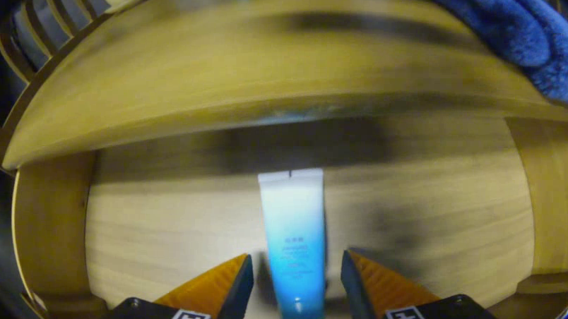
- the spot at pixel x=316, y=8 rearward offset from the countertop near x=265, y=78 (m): 0.024
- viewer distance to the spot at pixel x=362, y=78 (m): 0.071
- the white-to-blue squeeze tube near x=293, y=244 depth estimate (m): 0.134
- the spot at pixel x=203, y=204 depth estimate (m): 0.184
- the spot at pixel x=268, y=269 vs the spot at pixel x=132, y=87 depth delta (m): 0.073
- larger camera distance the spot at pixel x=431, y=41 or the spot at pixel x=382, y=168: spot at pixel x=382, y=168
